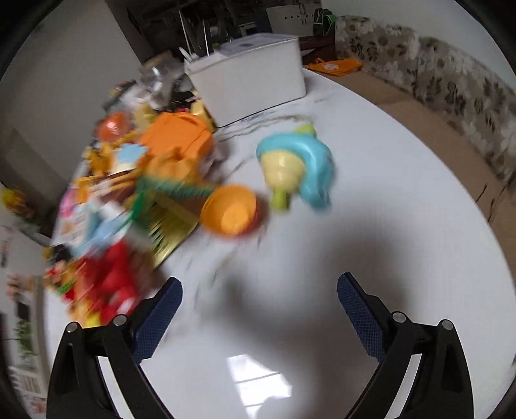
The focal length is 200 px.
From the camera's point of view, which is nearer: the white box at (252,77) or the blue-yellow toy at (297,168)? The blue-yellow toy.
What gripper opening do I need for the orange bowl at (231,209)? 52 mm.
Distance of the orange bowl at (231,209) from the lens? 163 mm.
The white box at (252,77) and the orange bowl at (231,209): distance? 196 mm.
